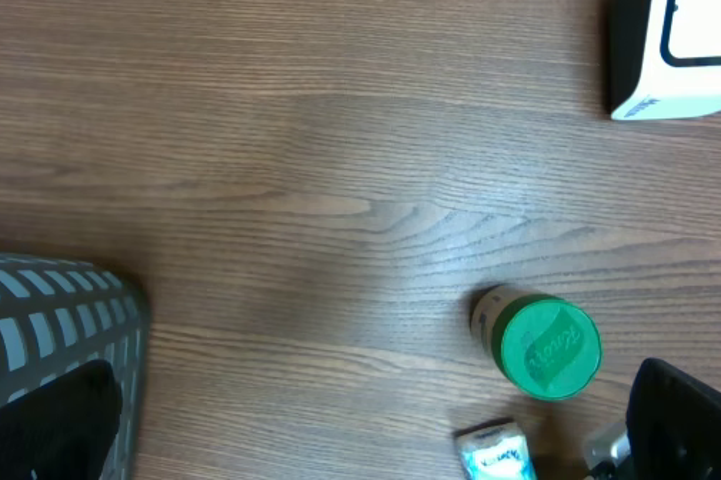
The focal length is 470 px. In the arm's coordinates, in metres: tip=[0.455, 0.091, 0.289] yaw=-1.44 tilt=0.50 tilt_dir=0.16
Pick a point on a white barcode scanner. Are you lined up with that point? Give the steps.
White barcode scanner: at (694, 13)
Going straight down, the gripper lands at: (349, 280)
Gap right in the image ~ 0.232 m
Gap up in the image ~ 0.186 m
Image right, in the arm's axes = (cos(yaw), sin(yaw)) = (cos(-1.44), sin(-1.44)) = (0.130, -0.991)
Image up, in the arm's axes = (-sin(yaw), cos(yaw)) = (0.991, 0.130)
Move = gap right * image right + gap up * image up = 0.232 * (0.130, -0.991) + 0.186 * (0.991, 0.130) = (0.214, -0.206) m
Target = tip + move = (0.455, 0.091) + (0.214, -0.206) = (0.669, -0.115) m
Length of the move = sqrt(0.214**2 + (-0.206)**2) = 0.297 m
Lined up (within 0.02 m)? 0.297 >= 0.02, so no
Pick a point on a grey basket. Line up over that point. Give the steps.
Grey basket: at (3, 317)
Going straight down, the gripper lands at: (349, 280)
Gap right in the image ~ -0.150 m
Gap up in the image ~ -0.004 m
Image right, in the arm's axes = (cos(yaw), sin(yaw)) = (cos(-1.44), sin(-1.44)) = (0.130, -0.991)
Image up, in the arm's axes = (-sin(yaw), cos(yaw)) = (0.991, 0.130)
Move = gap right * image right + gap up * image up = -0.150 * (0.130, -0.991) + (-0.004) * (0.991, 0.130) = (-0.023, 0.148) m
Target = tip + move = (0.455, 0.091) + (-0.023, 0.148) = (0.432, 0.239) m
Length of the move = sqrt((-0.023)**2 + 0.148**2) = 0.150 m
Lined up before moving (within 0.02 m)? 0.150 >= 0.02, so no
